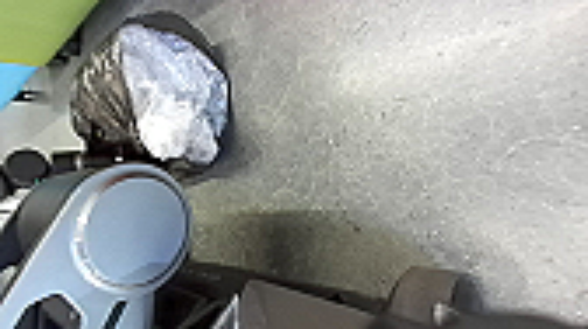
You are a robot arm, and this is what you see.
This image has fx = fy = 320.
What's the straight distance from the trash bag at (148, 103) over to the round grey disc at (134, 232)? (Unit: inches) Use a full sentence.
In the real scene, the trash bag at (148, 103) and the round grey disc at (134, 232) are separated by 10.2 inches, point to point.
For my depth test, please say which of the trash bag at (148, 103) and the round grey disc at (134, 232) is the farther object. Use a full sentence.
Checking the trash bag at (148, 103) against the round grey disc at (134, 232), the farther from the camera turns out to be the trash bag.
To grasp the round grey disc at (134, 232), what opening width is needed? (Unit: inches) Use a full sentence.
The span of the round grey disc at (134, 232) from edge to edge is 3.6 inches.
